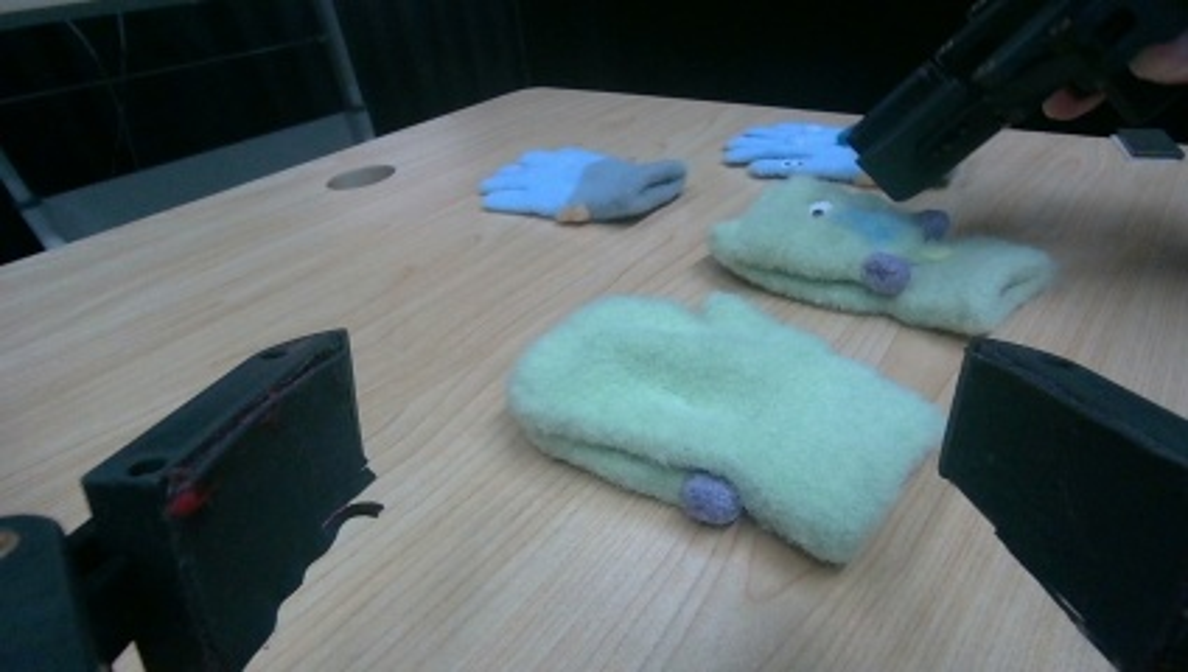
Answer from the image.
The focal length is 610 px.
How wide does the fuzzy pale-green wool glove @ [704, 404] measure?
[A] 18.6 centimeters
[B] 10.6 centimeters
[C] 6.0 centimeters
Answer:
[B]
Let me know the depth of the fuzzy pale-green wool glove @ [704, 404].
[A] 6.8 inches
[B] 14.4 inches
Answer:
[A]
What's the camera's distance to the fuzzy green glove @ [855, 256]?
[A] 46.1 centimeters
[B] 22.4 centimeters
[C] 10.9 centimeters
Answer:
[B]
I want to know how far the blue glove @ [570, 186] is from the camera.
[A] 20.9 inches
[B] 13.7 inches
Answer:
[B]
